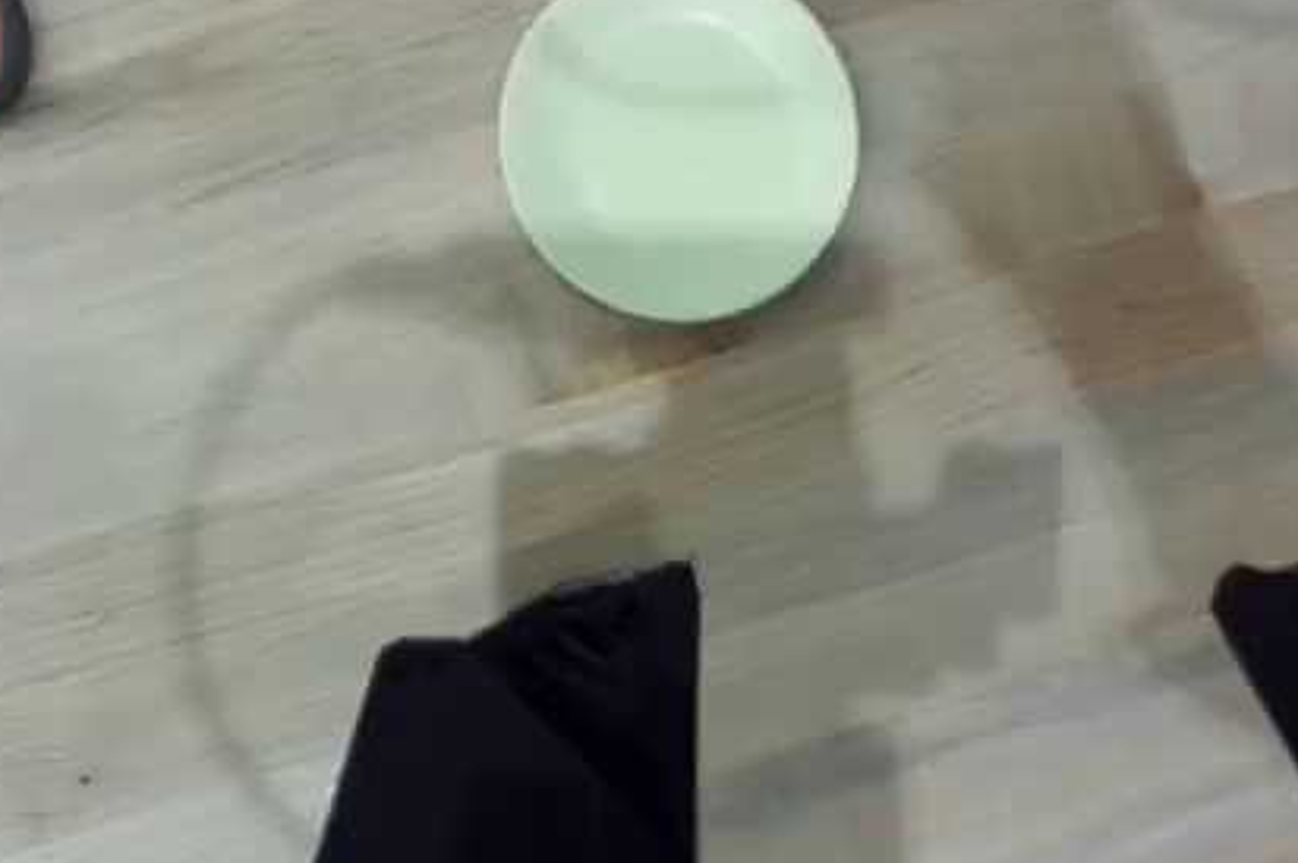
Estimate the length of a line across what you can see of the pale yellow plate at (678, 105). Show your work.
Physical size ≈ 11.4 cm
Edge pixels: (502, 137), (858, 137)
Size in the image = 858 − 502 = 356 px
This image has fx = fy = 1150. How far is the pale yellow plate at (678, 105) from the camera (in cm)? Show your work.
Depth = focal length × physical size ÷ size in the image = 1150 × 11.4 ÷ 356 = 36.8 cm
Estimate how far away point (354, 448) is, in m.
0.375
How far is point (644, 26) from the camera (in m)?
0.364
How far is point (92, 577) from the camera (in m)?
0.371
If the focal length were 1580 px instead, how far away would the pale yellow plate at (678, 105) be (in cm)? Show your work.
Depth = focal length × physical size ÷ size in the image = 1580 × 11.4 ÷ 356 = 50.6 cm
